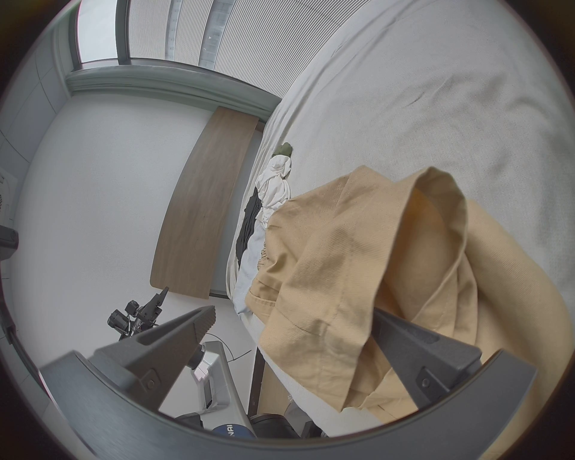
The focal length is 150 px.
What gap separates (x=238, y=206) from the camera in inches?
42.12

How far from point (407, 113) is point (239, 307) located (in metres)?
0.571

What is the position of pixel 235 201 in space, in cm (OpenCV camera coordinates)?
(-36.5, -21.1, 106.7)

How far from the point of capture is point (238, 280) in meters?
0.520

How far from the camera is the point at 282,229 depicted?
0.874 ft

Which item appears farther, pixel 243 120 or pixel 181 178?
pixel 243 120

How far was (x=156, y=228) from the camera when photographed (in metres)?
0.838

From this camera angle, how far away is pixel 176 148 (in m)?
0.951

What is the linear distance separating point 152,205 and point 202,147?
0.549m

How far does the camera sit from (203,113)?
1.082 meters

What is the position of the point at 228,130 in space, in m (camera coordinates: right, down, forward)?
(-0.475, -0.812, 1.078)

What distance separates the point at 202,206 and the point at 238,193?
27.4 cm

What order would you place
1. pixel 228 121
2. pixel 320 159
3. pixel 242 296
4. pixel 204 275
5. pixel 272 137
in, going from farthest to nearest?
pixel 228 121 → pixel 204 275 → pixel 272 137 → pixel 242 296 → pixel 320 159

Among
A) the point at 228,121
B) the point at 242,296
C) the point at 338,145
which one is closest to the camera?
the point at 338,145

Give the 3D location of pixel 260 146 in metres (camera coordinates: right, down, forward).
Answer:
(-0.195, -0.618, 1.048)

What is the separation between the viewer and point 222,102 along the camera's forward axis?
3.340 feet

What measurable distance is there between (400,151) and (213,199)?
3.428ft

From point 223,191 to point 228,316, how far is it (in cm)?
88.8

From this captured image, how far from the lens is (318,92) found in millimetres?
384

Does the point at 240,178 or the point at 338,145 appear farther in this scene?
the point at 240,178

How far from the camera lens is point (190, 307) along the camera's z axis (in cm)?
88.2

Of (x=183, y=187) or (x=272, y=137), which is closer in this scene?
(x=272, y=137)

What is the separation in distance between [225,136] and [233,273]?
1.035m
